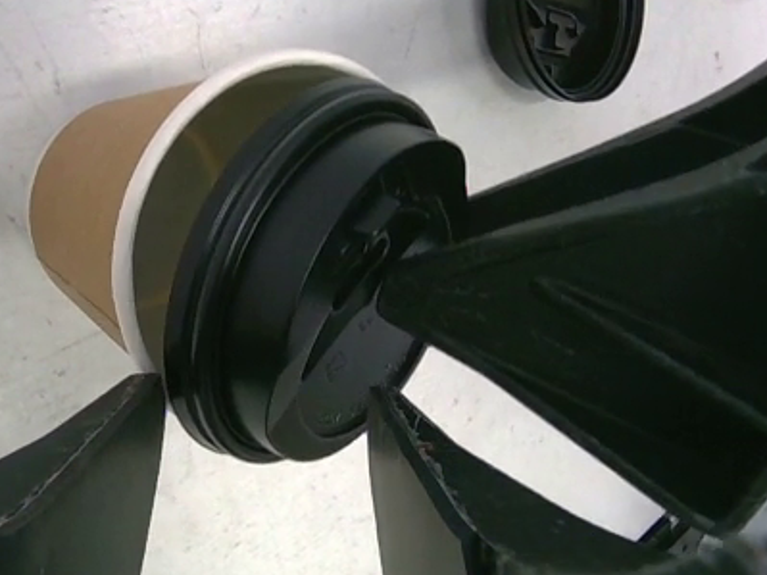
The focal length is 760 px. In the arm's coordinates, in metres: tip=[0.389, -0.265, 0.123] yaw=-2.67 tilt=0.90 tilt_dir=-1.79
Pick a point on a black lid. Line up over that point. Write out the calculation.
Black lid: at (564, 2)
Going straight down, the gripper lands at: (263, 397)
Gap right in the picture ≈ 0.229 m
Gap up in the picture ≈ 0.106 m
Picture right, in the arm's axes = (cos(yaw), sin(yaw)) = (cos(-2.67), sin(-2.67)) = (-0.891, -0.454)
Picture up, in the arm's axes = (-sin(yaw), cos(yaw)) = (0.454, -0.891)
Move = gap right × picture right + gap up × picture up = 0.229 × (-0.891, -0.454) + 0.106 × (0.454, -0.891) = (-0.156, -0.198) m
New position = tip + move = (0.389, -0.265) + (-0.156, -0.198) = (0.233, -0.463) m
Length of the move = √((-0.156)² + (-0.198)²) = 0.252 m
Lined up already (within 0.02 m)? 0.252 ≥ 0.02, so no
